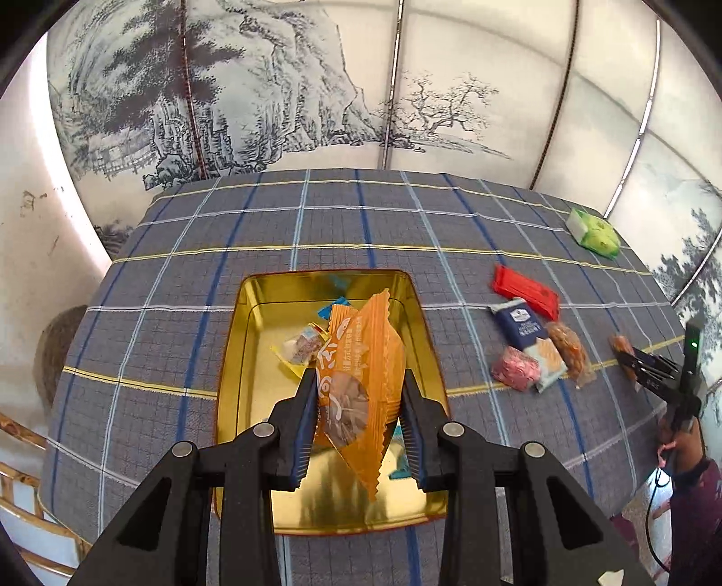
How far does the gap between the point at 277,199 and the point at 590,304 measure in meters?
0.58

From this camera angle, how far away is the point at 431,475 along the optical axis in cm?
6.1

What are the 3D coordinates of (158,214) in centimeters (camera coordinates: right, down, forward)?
(-41.3, -18.9, 43.8)

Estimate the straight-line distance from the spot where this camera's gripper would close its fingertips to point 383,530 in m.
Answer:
0.11

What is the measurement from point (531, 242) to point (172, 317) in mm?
590

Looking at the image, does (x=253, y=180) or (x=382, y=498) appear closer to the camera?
(x=382, y=498)

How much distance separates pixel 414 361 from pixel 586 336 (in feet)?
0.94

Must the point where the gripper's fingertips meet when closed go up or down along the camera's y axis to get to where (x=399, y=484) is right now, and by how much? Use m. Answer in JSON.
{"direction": "down", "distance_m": 0.115}

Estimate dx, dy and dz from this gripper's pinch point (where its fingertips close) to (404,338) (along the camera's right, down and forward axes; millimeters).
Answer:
(47, -2, 157)

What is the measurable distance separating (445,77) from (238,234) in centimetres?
61.3

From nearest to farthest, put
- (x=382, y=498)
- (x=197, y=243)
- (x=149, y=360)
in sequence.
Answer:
(x=382, y=498) → (x=149, y=360) → (x=197, y=243)

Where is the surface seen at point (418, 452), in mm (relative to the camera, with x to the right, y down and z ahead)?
(17, 41, 69)

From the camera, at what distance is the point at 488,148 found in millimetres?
635

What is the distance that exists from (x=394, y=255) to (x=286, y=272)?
0.540 feet

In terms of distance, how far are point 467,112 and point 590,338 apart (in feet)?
2.02

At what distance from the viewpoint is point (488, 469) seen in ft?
0.18

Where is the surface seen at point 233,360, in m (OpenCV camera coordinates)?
(-0.112, 0.048, 0.227)

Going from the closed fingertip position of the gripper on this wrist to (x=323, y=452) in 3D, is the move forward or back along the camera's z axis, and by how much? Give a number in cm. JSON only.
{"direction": "forward", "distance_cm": 8.3}

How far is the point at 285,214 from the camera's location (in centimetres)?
43.2

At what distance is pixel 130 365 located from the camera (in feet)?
0.78

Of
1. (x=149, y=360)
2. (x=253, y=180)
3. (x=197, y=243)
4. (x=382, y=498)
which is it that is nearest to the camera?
(x=382, y=498)

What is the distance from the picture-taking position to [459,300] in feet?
1.09

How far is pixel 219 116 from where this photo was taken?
490mm

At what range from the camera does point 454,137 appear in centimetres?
62.0

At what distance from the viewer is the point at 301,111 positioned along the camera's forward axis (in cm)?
53.6

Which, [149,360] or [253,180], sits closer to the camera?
[149,360]
